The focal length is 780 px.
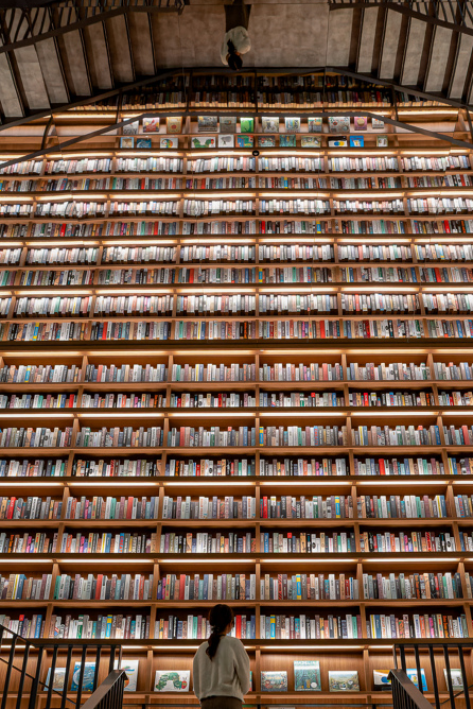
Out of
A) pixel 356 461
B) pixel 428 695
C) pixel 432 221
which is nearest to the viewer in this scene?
pixel 428 695

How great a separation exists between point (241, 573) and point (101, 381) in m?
1.77

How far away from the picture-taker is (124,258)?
644 centimetres

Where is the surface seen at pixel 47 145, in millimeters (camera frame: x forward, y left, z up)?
(7241, 1730, 1902)

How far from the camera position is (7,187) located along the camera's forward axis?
23.1 feet

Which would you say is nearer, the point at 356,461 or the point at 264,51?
the point at 356,461

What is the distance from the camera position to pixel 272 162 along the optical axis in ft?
22.8

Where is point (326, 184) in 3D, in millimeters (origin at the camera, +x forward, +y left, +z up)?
(6782, -780, 1475)

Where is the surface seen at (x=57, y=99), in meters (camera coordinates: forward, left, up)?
(7.38, 1.66, 2.37)

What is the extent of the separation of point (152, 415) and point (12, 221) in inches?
93.1

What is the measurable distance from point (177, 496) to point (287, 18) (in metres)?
4.41

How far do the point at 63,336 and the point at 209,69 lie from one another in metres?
3.17

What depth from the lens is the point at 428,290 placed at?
6005 millimetres

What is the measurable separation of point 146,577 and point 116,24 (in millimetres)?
4904

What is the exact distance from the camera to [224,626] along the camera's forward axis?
3.24 m

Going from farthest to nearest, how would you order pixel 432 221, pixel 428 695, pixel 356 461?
pixel 432 221 → pixel 356 461 → pixel 428 695

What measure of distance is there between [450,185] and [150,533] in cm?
386

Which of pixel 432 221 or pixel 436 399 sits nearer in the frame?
pixel 436 399

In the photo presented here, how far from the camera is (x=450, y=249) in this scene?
6277 mm

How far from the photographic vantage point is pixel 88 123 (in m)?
7.44

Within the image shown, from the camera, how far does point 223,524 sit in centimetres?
499

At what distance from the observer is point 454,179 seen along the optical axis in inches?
262

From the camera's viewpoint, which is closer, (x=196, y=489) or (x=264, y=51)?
(x=196, y=489)
